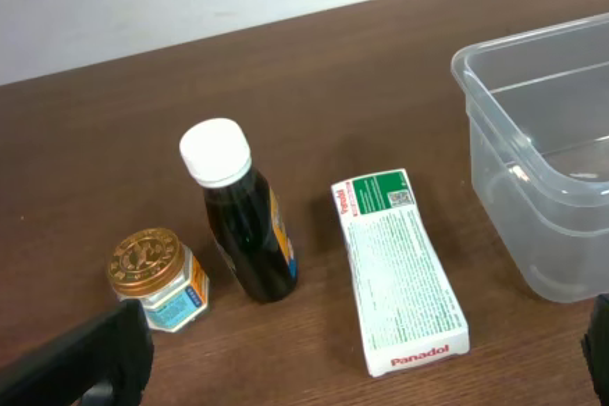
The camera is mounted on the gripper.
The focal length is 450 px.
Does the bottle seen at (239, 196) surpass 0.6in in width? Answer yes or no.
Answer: yes
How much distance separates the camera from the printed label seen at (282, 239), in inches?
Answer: 10.1in from the camera.
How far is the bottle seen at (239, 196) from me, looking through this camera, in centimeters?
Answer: The depth is 22.1cm.
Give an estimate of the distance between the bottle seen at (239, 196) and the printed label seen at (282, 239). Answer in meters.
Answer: Best guess: 0.047m.
